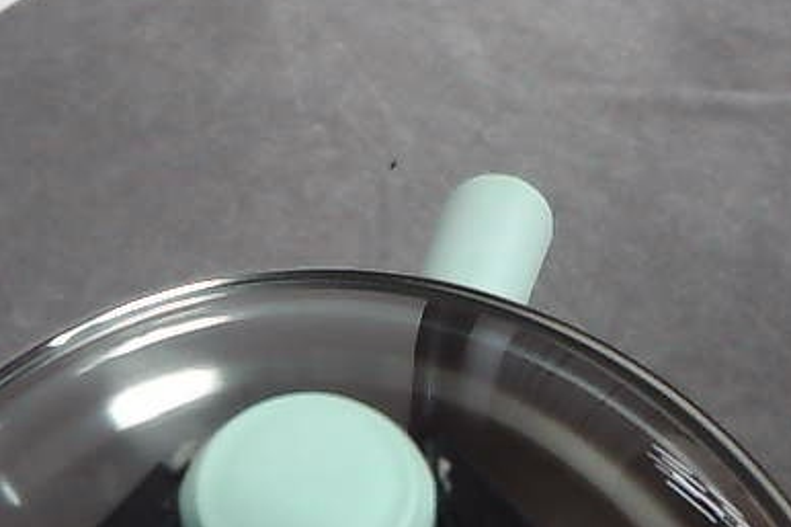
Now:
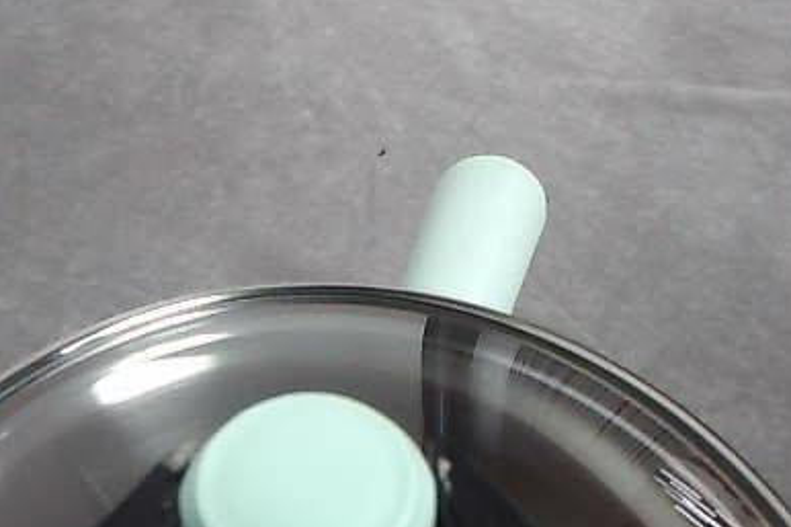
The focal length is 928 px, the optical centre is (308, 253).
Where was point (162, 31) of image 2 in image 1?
[175, 50]
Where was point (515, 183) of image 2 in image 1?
[521, 200]
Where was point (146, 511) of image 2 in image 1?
on the gripper
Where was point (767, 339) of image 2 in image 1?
[777, 341]
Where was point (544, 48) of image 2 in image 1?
[551, 56]
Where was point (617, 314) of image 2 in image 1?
[628, 320]
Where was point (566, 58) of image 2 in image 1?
[574, 66]
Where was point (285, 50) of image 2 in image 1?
[296, 65]
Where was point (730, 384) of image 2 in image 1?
[741, 387]
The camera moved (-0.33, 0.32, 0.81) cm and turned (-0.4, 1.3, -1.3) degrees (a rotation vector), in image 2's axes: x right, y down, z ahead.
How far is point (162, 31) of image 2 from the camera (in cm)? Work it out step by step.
Match in image 1: (175, 50)
Lens distortion: small
Corrected for the turn = (175, 50) rotated by (0.4, -1.3, 1.3) degrees = (158, 39)
Shift in y = 39 − 31 = 8 px, too small to triangulate
Depth by eye ≈ 53.4 cm
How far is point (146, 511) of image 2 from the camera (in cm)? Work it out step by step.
Match in image 1: it moves with the camera, so can't triangulate
Depth by eye ≈ 10.2 cm
